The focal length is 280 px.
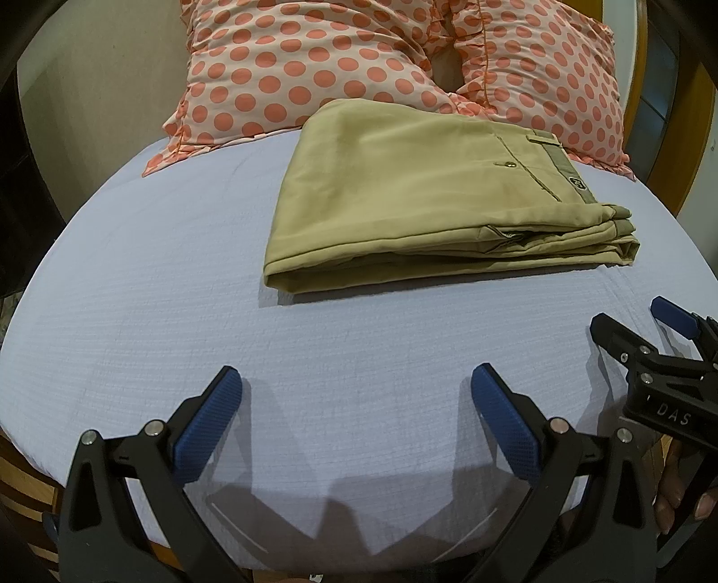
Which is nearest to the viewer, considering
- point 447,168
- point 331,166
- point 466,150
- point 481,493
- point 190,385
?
point 481,493

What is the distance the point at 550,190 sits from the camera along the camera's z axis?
0.604 feet

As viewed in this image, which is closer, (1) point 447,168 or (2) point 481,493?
(2) point 481,493

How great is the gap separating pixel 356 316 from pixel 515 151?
0.26 m

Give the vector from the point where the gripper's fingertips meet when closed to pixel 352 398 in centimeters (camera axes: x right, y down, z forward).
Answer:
(-0.2, 0.9, -2.3)

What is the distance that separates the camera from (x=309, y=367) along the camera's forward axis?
4.56 inches

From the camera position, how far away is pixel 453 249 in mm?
135

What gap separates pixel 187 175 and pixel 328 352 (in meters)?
0.27

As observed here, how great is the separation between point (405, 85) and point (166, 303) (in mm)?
383

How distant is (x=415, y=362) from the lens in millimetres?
118

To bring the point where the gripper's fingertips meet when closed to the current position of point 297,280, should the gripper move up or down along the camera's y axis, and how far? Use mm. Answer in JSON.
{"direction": "up", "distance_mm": 41}

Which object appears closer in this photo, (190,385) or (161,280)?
(190,385)

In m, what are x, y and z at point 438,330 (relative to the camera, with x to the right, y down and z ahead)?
(0.038, 0.018, 0.127)

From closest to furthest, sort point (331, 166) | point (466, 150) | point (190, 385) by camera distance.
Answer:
point (190, 385), point (331, 166), point (466, 150)

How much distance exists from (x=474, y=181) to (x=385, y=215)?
3.49 inches

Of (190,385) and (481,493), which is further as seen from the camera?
(190,385)

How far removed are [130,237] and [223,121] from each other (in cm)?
20.6

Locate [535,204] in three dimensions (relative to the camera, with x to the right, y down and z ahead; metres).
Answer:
(0.131, -0.065, 0.165)

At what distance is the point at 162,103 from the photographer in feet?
1.20

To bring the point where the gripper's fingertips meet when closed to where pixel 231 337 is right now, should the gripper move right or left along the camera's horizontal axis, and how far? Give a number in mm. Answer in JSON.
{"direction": "left", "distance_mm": 62}

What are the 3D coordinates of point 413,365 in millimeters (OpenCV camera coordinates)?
(24, 32, 117)

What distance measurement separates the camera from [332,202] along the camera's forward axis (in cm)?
16.0

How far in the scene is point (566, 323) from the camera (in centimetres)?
12.8

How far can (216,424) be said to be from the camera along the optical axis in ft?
0.26

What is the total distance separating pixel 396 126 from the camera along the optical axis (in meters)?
0.23

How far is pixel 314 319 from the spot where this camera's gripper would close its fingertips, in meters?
0.03

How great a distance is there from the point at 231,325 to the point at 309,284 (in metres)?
0.05
